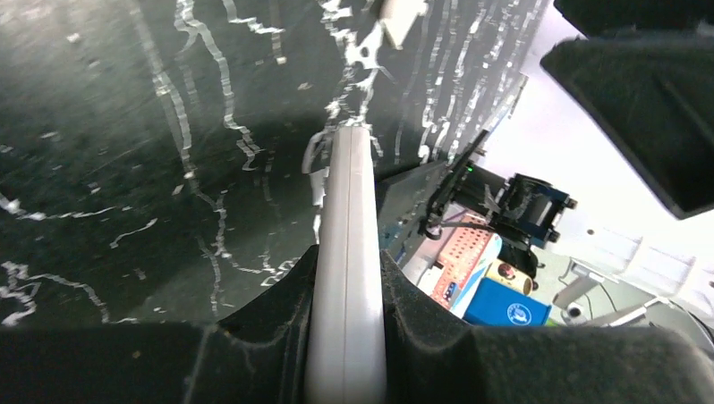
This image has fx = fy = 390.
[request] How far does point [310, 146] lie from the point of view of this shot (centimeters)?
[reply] 16.9 cm
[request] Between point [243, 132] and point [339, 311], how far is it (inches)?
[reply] 2.8 in
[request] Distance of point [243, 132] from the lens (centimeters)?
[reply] 12.8 cm
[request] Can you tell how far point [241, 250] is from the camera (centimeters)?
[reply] 16.1 cm
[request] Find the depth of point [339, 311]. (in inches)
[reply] 3.3 in
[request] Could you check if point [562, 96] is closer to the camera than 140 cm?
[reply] yes
